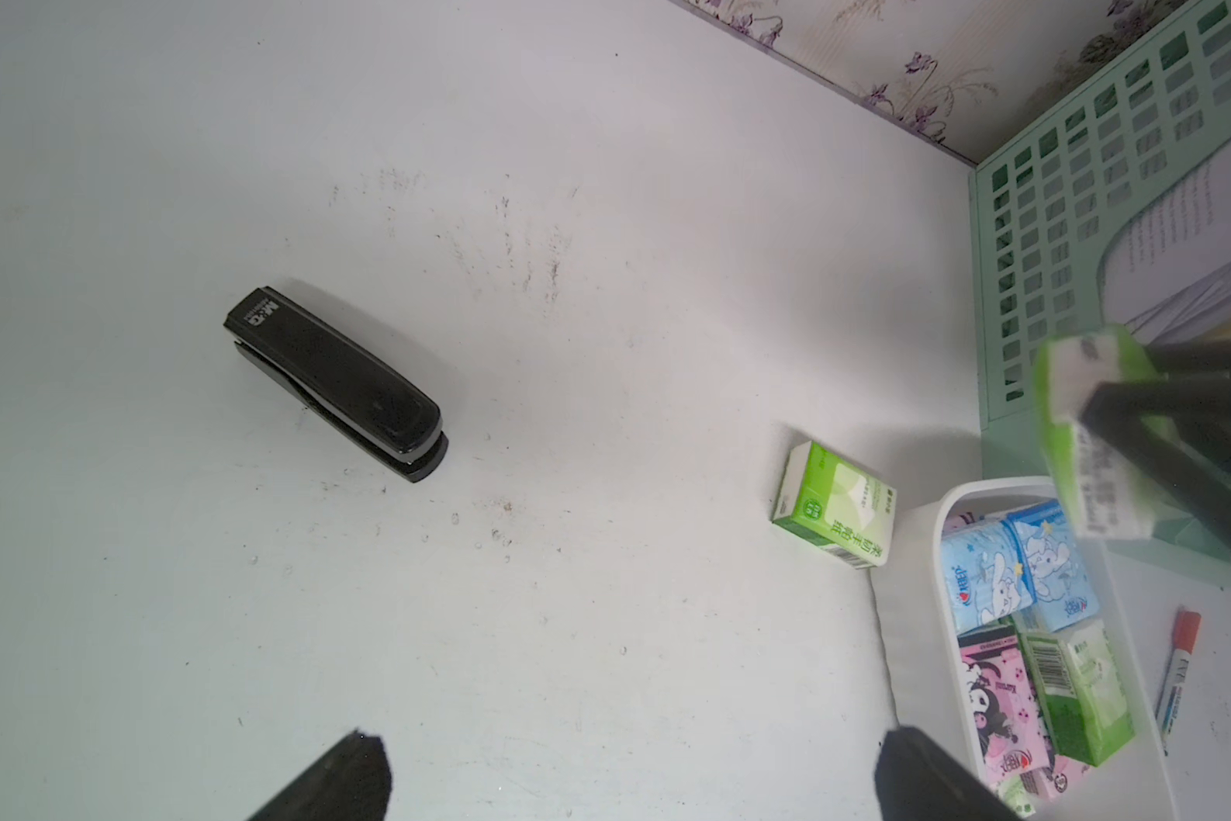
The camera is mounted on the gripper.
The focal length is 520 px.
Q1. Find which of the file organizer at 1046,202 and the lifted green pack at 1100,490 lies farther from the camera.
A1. file organizer

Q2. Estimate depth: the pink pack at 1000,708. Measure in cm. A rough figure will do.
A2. 30

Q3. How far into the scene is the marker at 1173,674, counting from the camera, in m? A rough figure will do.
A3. 0.45

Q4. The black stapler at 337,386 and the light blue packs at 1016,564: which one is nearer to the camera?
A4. black stapler

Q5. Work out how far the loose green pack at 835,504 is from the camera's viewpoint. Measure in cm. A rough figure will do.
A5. 33

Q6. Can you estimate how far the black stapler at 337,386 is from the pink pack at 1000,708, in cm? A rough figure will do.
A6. 39

